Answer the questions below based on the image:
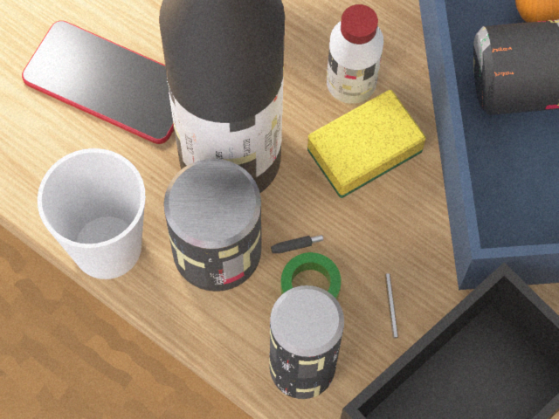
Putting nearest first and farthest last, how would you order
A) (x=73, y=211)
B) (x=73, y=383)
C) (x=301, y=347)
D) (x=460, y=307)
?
(x=301, y=347), (x=460, y=307), (x=73, y=211), (x=73, y=383)

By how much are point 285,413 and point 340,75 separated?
0.287 m

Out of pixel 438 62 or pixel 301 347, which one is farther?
pixel 438 62

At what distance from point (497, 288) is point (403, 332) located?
8.6cm

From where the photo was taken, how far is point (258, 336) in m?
1.071

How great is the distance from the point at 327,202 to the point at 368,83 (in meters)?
0.108

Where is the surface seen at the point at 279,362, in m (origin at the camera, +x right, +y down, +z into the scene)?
(0.000, 0.114, 0.979)

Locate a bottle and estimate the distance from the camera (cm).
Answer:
(355, 55), 107.7 cm

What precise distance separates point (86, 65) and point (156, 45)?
0.066m

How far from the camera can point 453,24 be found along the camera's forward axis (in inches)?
46.40

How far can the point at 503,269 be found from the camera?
1016 mm

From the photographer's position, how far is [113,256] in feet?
3.352

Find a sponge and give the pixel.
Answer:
(366, 143)

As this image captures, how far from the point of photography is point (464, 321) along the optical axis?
1.047 m

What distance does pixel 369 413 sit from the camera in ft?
3.417

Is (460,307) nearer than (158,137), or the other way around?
(460,307)

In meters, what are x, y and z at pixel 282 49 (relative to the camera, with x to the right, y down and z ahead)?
(0.002, -0.114, 0.935)

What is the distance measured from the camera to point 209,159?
3.324ft

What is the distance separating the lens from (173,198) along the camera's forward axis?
99.7cm
